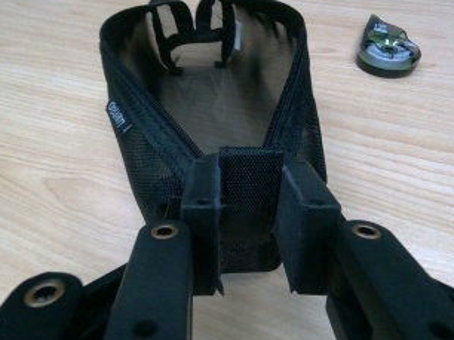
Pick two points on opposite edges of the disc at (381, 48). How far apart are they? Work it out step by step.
Real size ≈ 5.2 cm
Edges: (362, 39), (416, 66)
Size in the image = √((416 − 362)² + (66 − 39)²) = 60 px
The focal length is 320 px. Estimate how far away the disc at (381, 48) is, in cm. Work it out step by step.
Distance from the camera = focal length × real size / size in the image = 320 × 5.2 / 60 = 27.7 cm
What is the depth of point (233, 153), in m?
0.09
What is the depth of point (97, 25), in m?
0.36
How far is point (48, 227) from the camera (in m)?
0.18
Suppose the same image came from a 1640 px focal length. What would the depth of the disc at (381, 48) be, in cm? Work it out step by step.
Distance from the camera = focal length × real size / size in the image = 1640 × 5.2 / 60 = 142.1 cm
